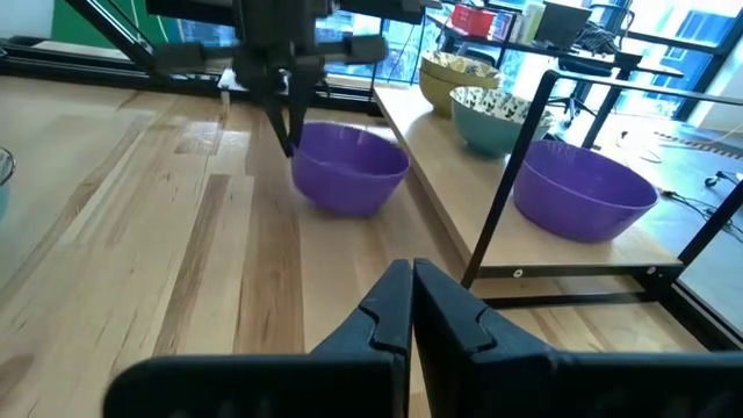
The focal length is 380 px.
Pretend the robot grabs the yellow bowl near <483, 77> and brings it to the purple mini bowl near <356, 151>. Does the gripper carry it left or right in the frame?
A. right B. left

B. left

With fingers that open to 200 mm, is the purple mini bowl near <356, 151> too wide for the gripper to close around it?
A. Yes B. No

B. No

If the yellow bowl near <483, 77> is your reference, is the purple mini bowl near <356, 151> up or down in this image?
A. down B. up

A. down

